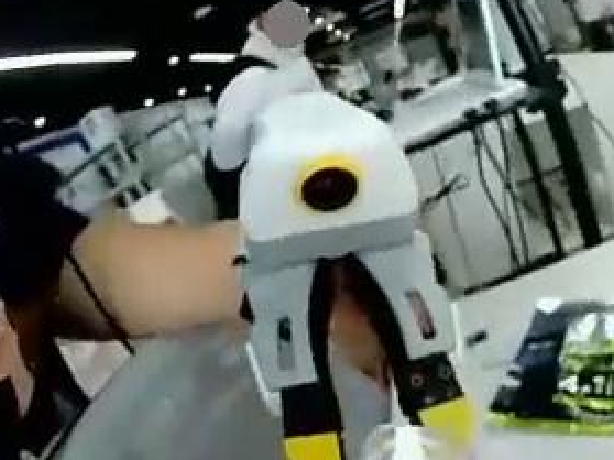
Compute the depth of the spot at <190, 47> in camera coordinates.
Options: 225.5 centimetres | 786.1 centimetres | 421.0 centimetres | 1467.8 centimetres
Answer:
421.0 centimetres
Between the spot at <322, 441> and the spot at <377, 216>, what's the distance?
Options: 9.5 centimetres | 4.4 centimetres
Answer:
9.5 centimetres
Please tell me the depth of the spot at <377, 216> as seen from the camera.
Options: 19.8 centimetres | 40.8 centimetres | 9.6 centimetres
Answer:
19.8 centimetres
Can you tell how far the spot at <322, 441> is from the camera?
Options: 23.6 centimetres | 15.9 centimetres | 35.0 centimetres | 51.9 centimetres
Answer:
15.9 centimetres
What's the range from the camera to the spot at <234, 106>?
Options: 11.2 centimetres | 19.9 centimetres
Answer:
19.9 centimetres
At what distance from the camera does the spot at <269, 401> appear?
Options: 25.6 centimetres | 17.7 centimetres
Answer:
17.7 centimetres
